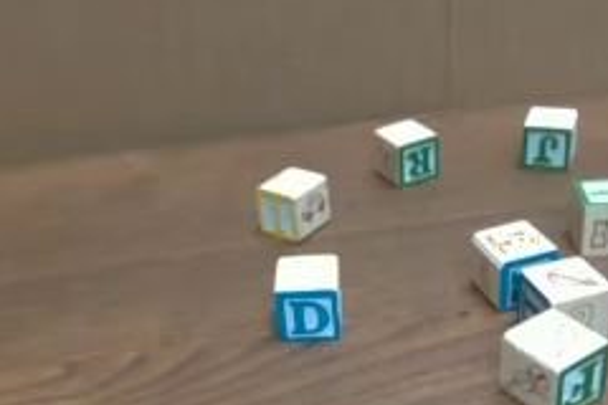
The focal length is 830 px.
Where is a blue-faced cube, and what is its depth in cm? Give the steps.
Location: (307, 274)
Edge pixels: (307, 256), (307, 340)
Apparent size = 340 − 256 = 84 px
Physical size ≈ 4.0 cm
Distance from the camera = focal length × physical size / apparent size = 830 × 4.0 / 84 = 39.5 cm
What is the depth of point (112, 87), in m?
0.62
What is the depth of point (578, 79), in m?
0.63
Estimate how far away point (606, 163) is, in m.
0.52
